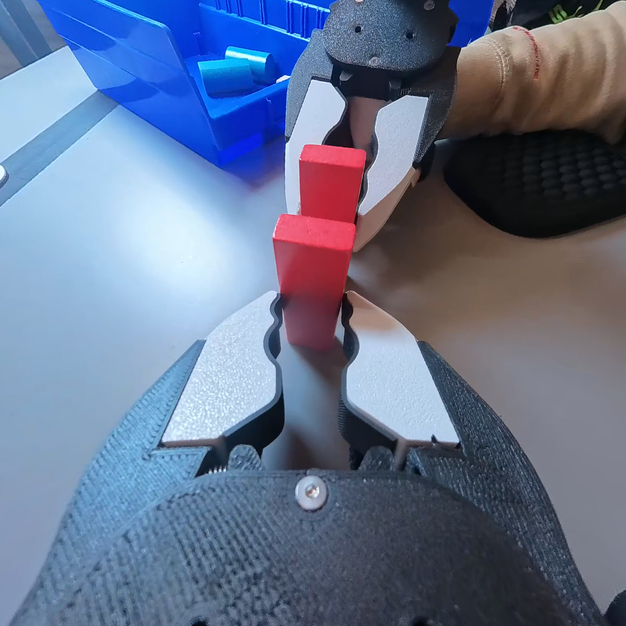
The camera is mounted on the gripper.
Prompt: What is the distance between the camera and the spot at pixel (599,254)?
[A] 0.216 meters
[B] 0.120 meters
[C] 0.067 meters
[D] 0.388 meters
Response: A

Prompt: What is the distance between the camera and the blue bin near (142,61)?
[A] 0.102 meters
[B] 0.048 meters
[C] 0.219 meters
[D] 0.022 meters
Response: C

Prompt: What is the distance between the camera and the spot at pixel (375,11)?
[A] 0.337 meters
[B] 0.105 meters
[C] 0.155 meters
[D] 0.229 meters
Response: C

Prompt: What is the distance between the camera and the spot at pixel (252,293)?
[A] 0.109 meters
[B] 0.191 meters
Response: B

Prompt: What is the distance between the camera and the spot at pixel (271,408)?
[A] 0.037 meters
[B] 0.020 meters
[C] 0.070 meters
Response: C

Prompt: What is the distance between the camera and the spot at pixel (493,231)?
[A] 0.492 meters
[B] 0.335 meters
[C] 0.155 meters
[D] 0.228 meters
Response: D

